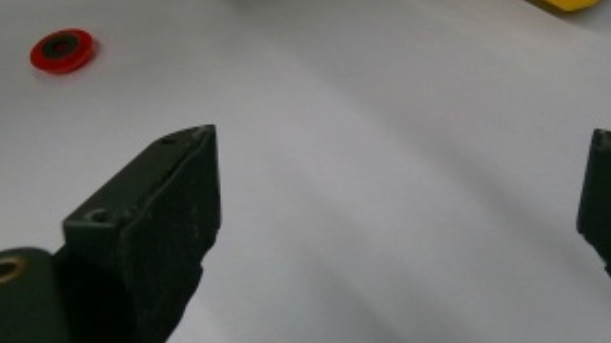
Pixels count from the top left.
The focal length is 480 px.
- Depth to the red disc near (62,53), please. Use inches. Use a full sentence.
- The red disc near (62,53) has a depth from the camera of 9.2 inches.
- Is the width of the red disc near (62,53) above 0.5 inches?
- Yes.
